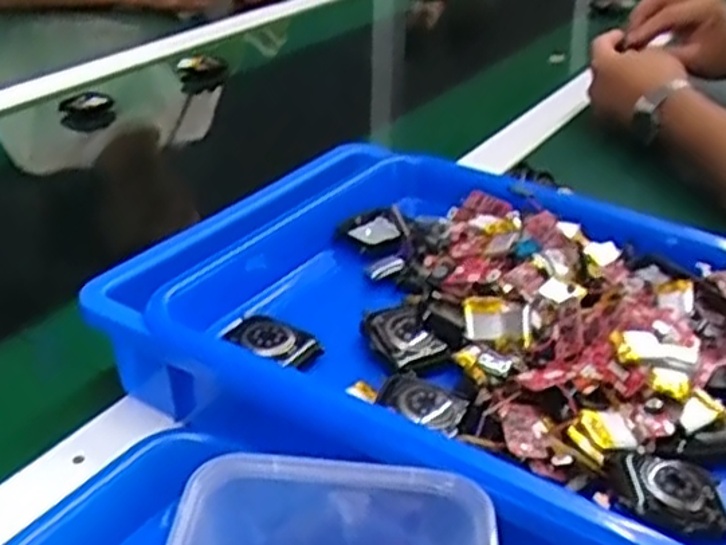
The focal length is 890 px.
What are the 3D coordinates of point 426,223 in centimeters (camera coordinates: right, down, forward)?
(3.6, -2.8, 50.9)

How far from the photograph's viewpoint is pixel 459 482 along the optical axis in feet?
1.059

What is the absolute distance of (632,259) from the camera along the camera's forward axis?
49.6 cm

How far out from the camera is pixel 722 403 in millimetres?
386

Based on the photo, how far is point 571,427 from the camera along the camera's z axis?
362 millimetres

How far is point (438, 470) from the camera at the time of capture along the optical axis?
1.076 ft

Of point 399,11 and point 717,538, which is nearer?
point 717,538

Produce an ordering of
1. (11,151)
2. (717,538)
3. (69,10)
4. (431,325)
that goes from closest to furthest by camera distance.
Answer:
(717,538)
(431,325)
(69,10)
(11,151)

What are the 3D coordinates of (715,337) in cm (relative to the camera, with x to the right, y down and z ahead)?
(16.4, 3.0, 41.2)

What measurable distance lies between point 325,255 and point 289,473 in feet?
0.655

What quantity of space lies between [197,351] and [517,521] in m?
0.158

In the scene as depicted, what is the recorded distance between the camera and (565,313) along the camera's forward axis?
39.7cm

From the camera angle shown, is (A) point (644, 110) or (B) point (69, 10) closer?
(A) point (644, 110)

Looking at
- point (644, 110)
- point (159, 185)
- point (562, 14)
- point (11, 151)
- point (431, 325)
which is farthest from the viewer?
point (562, 14)

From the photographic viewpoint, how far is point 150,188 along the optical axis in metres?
1.403

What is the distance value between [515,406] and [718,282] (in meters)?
0.158

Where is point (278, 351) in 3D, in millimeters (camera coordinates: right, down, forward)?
(-39, 36, 409)

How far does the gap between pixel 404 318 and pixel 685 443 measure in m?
0.137

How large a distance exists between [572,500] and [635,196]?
0.502 meters

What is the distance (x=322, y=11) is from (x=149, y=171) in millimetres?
366

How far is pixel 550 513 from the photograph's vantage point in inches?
12.46

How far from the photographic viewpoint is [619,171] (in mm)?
794

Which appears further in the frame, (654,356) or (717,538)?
(654,356)
